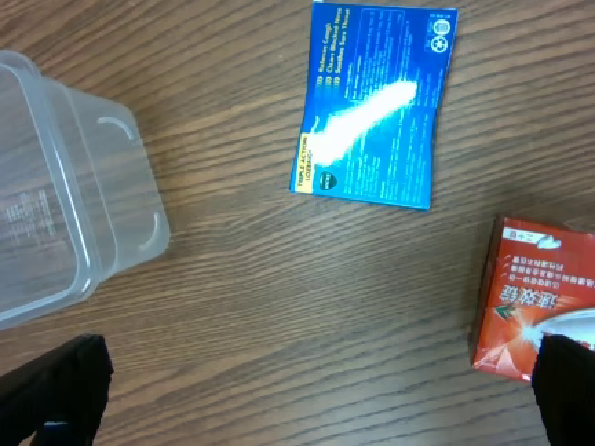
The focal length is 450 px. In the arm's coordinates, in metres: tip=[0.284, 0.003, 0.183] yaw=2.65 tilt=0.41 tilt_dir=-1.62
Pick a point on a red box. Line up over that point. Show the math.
Red box: pixel (562, 273)
Going straight down, the gripper lands at: (374, 234)
Gap right in the image ~ 0.101 m
Gap up in the image ~ -0.013 m
Image right, in the arm's axes = (cos(yaw), sin(yaw)) = (cos(2.65), sin(2.65)) = (-0.882, 0.472)
Image up, in the arm's axes = (-sin(yaw), cos(yaw)) = (-0.472, -0.882)
Move = gap right * image right + gap up * image up = 0.101 * (-0.882, 0.472) + (-0.013) * (-0.472, -0.882) = (-0.083, 0.059) m
Goal = tip + move = (0.284, 0.003) + (-0.083, 0.059) = (0.201, 0.062) m
Distance to move = sqrt((-0.083)**2 + 0.059**2) = 0.102 m
Lined up before the move (within 0.02 m)? 0.102 >= 0.02, so no
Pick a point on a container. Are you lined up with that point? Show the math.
Container: pixel (21, 207)
Going straight down, the gripper lands at: (374, 234)
Gap right in the image ~ -0.269 m
Gap up in the image ~ 0.013 m
Image right, in the arm's axes = (cos(yaw), sin(yaw)) = (cos(2.65), sin(2.65)) = (-0.882, 0.472)
Image up, in the arm's axes = (-sin(yaw), cos(yaw)) = (-0.472, -0.882)
Move = gap right * image right + gap up * image up = -0.269 * (-0.882, 0.472) + 0.013 * (-0.472, -0.882) = (0.231, -0.138) m
Goal = tip + move = (0.284, 0.003) + (0.231, -0.138) = (0.515, -0.135) m
Distance to move = sqrt(0.231**2 + (-0.138)**2) = 0.269 m
Lined up (within 0.02 m)? 0.269 >= 0.02, so no
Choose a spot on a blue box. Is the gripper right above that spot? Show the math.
Blue box: pixel (382, 46)
Going straight down, the gripper lands at: (374, 234)
Gap right in the image ~ 0.006 m
Gap up in the image ~ 0.110 m
Image right, in the arm's axes = (cos(yaw), sin(yaw)) = (cos(2.65), sin(2.65)) = (-0.882, 0.472)
Image up, in the arm's axes = (-sin(yaw), cos(yaw)) = (-0.472, -0.882)
Move = gap right * image right + gap up * image up = 0.006 * (-0.882, 0.472) + 0.110 * (-0.472, -0.882) = (-0.057, -0.094) m
Goal = tip + move = (0.284, 0.003) + (-0.057, -0.094) = (0.227, -0.091) m
Distance to move = sqrt((-0.057)**2 + (-0.094)**2) = 0.110 m
Lined up (within 0.02 m)? 0.110 >= 0.02, so no
